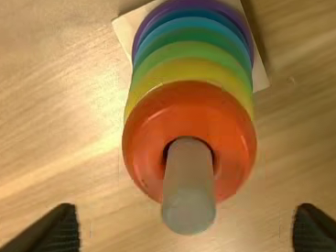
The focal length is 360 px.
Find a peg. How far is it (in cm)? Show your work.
Position in the image: (189, 193)
Edges: (163, 186), (214, 186)
Span in the image = 214 - 163 = 51 px
Actual span ≈ 1.3 cm
Distance from the camera = focal length * actual span / span in the image = 360 * 1.3 / 51 = 9.2 cm
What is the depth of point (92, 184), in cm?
30.5
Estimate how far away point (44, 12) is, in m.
0.255
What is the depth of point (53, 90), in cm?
27.6
